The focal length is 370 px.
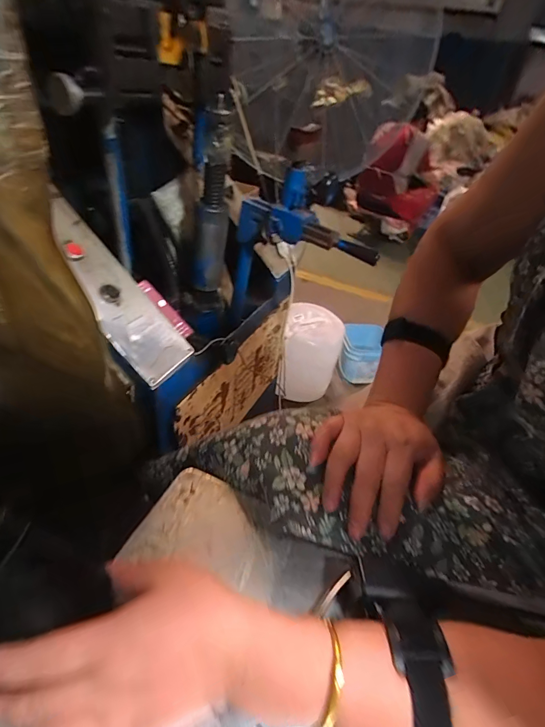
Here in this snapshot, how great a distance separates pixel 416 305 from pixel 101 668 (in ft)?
1.356

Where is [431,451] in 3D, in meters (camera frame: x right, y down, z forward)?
(0.147, 0.081, 0.346)

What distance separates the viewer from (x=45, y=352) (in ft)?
2.285

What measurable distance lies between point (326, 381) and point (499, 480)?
3.816 feet

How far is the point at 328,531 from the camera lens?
1.067 feet

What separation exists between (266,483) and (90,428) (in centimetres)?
57.8

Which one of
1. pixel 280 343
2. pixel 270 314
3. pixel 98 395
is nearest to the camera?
pixel 98 395

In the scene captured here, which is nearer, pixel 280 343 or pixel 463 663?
pixel 463 663

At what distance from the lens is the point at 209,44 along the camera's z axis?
704 millimetres

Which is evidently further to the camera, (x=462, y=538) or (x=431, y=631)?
(x=462, y=538)

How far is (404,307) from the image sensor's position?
1.418 feet

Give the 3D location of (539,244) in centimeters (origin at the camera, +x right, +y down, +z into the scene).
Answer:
(20.2, -9.0, 28.3)

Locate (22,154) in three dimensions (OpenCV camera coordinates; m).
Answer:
(-0.169, -0.141, 0.252)

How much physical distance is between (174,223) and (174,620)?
846mm

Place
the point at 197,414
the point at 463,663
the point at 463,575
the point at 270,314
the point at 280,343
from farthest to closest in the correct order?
the point at 280,343 → the point at 270,314 → the point at 197,414 → the point at 463,575 → the point at 463,663

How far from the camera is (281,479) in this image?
0.334m

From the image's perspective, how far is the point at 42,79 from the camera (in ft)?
1.654

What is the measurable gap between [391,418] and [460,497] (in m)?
0.088

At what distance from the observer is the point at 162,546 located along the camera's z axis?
32.4 centimetres

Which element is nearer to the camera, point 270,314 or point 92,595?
point 92,595

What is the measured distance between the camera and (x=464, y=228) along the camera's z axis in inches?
15.16

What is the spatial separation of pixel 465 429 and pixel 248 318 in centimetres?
60.9

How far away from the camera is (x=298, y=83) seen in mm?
1194
